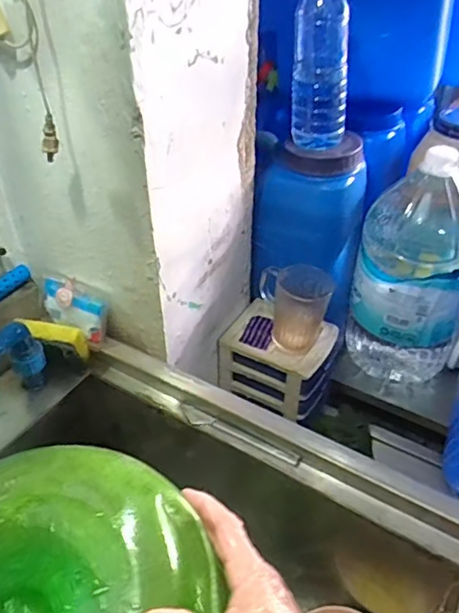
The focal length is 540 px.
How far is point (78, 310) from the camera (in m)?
0.76
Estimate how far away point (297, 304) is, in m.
0.84
